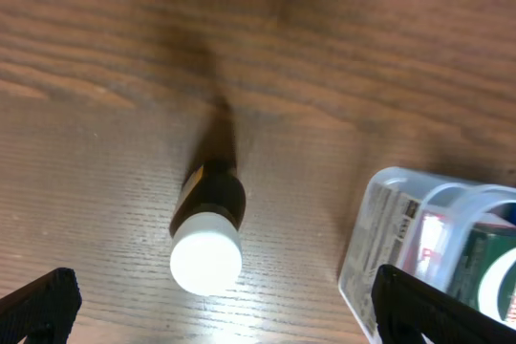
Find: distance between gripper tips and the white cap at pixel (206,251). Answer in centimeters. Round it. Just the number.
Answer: 3
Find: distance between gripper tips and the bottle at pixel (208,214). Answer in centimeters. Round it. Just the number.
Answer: 4
